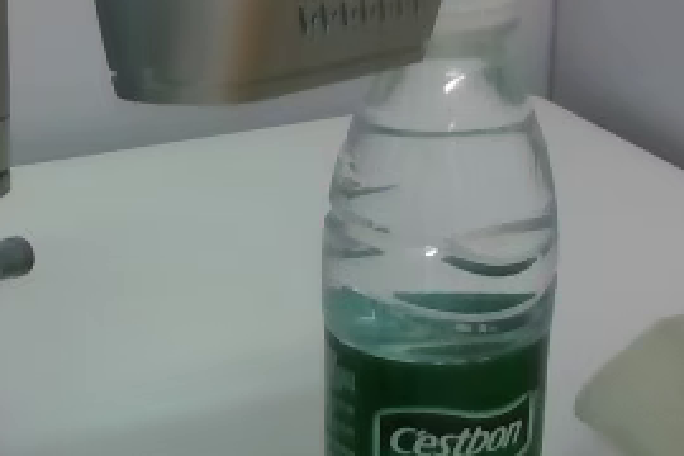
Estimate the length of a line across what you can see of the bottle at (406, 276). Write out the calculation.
True span ≈ 5.7 cm
Edges: (325, 276), (553, 276)
Apparent span = 553 - 325 = 228 px
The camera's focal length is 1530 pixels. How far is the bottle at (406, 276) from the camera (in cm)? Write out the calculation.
Distance = focal length · true span / apparent span = 1530 · 5.7 / 228 = 38.2 cm
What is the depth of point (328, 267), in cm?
40.0
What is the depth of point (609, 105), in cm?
82.3
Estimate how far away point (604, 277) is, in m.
0.62
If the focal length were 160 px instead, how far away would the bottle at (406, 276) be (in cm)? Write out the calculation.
Distance = focal length · true span / apparent span = 160 · 5.7 / 228 = 4.0 cm
